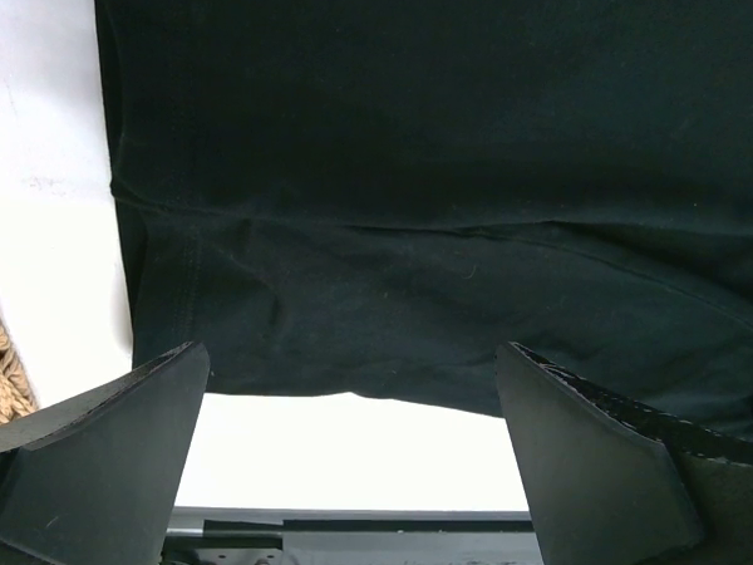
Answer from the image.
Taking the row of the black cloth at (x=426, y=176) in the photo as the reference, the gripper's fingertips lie below it.
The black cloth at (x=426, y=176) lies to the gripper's right.
